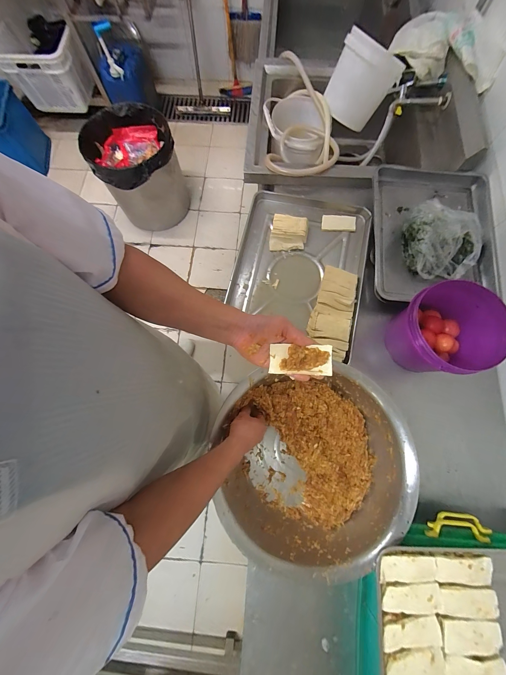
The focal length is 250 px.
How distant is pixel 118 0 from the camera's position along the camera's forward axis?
132.8 cm

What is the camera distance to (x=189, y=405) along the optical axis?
1.781ft

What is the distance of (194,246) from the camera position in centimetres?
171.8

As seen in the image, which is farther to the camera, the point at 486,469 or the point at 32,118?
the point at 32,118

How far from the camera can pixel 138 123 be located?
4.606ft

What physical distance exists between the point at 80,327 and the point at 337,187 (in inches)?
39.53

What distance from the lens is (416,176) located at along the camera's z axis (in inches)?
33.59

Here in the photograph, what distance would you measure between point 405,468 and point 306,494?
0.876 feet

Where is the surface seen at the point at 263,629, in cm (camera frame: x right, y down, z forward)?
(2.7, 72.5, 62.6)

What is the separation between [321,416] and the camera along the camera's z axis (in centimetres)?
66.9

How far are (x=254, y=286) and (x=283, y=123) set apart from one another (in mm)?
699

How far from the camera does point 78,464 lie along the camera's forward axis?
9.25 inches

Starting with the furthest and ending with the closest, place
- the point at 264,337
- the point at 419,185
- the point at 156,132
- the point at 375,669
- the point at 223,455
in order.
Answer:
the point at 156,132
the point at 419,185
the point at 375,669
the point at 223,455
the point at 264,337

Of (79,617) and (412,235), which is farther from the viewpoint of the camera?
(412,235)

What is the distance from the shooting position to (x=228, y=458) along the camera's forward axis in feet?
1.616

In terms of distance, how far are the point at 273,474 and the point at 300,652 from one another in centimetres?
40.4

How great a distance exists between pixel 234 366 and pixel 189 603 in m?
1.217

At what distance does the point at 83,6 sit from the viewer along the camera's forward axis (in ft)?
4.545

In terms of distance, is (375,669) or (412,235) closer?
(375,669)

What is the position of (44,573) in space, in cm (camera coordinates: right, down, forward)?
(-16.6, 18.8, 20.1)

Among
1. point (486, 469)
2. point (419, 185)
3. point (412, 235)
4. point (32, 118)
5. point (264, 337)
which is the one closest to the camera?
point (264, 337)

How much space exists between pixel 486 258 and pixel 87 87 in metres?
2.468

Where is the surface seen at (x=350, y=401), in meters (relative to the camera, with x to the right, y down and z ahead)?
(0.271, 0.177, 0.701)
